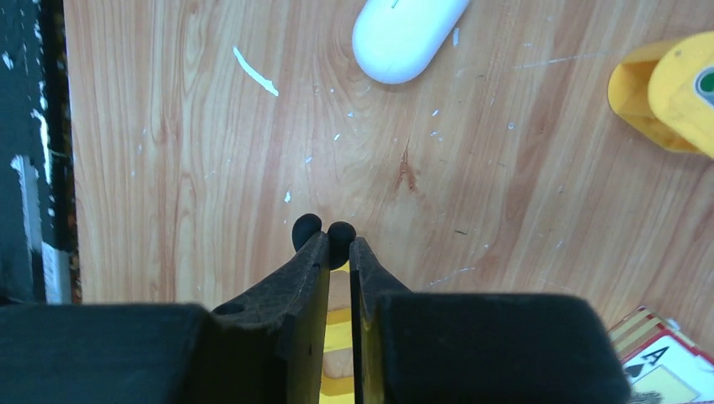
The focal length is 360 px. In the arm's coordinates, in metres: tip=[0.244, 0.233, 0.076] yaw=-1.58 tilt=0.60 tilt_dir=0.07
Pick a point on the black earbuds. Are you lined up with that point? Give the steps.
Black earbuds: at (308, 230)
Going straight down, the gripper lands at: (349, 200)
Offset right in the image ≈ -0.014 m
Offset up in the image ≈ 0.003 m
Image right, in the arm's axes = (cos(yaw), sin(yaw)) = (cos(-1.58), sin(-1.58)) = (-0.009, -1.000)
Image up, in the arm's axes = (-sin(yaw), cos(yaw)) = (1.000, -0.009)
Move = offset right × image right + offset up × image up = -0.014 × (-0.009, -1.000) + 0.003 × (1.000, -0.009) = (0.003, 0.014) m
Goal = tip + move = (0.244, 0.233) + (0.003, 0.014) = (0.247, 0.247) m
Distance to move = √(0.003² + 0.014²) = 0.014 m
Lined up (within 0.02 m)? 0.014 < 0.02, so yes
